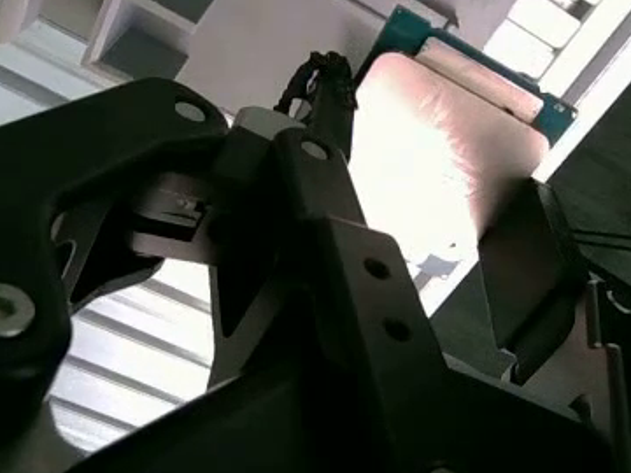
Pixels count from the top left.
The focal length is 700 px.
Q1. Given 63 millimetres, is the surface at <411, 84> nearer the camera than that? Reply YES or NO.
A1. NO

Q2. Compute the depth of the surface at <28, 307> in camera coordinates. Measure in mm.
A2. 71 millimetres

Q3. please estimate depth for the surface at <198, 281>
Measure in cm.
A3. 38.8 centimetres

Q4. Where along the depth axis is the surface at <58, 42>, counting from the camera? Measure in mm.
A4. 313 millimetres

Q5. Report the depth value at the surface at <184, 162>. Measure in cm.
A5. 10.6 centimetres

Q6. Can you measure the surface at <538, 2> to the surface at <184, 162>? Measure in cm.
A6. 22.6 centimetres

